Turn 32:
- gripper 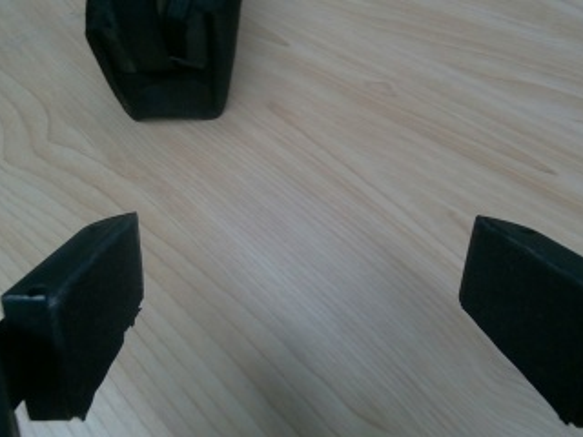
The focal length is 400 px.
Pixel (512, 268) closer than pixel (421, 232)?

Yes

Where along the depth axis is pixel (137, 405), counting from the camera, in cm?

13.7cm

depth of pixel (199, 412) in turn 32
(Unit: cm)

13.7cm

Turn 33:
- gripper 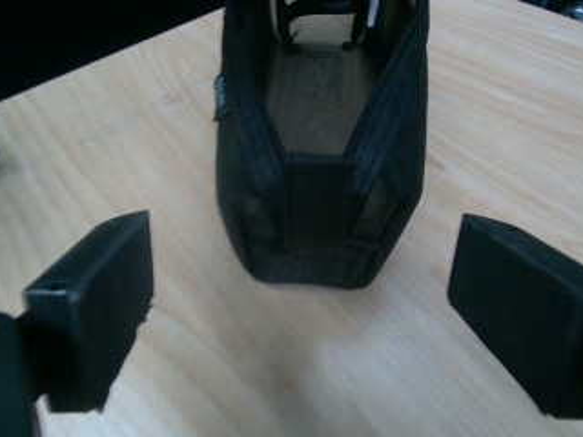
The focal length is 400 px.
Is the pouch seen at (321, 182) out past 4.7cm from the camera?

Yes

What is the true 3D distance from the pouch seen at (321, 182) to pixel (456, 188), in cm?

12.6cm

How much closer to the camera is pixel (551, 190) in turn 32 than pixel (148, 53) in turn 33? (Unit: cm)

9.3cm

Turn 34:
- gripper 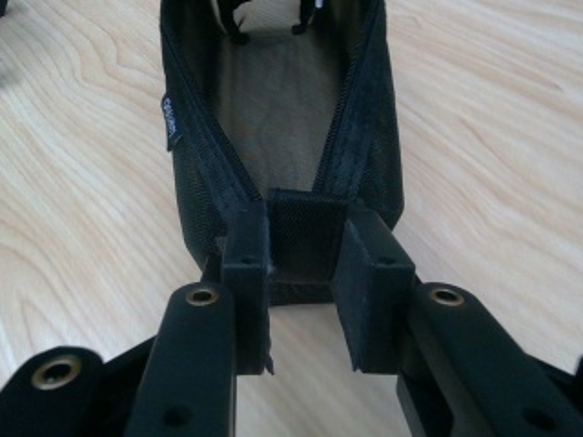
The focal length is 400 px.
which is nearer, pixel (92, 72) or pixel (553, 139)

Pixel (553, 139)

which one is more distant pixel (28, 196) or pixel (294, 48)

Pixel (294, 48)

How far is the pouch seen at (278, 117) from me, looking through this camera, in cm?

21.8cm

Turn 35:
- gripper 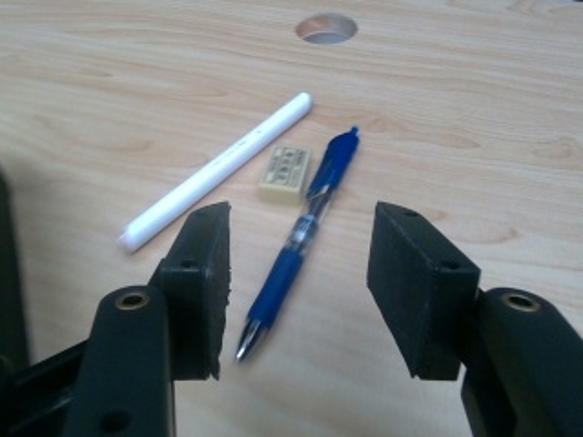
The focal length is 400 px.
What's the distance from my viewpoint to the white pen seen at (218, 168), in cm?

21.5cm

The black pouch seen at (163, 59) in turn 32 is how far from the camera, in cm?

18.8cm

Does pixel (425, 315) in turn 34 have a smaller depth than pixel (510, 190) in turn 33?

Yes

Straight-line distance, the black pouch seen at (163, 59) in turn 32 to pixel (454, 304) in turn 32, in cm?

17.1cm

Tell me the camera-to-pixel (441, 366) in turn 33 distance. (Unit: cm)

15.4cm

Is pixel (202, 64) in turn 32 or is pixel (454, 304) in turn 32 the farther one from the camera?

Pixel (202, 64) in turn 32

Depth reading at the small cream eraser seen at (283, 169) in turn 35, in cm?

21.1cm

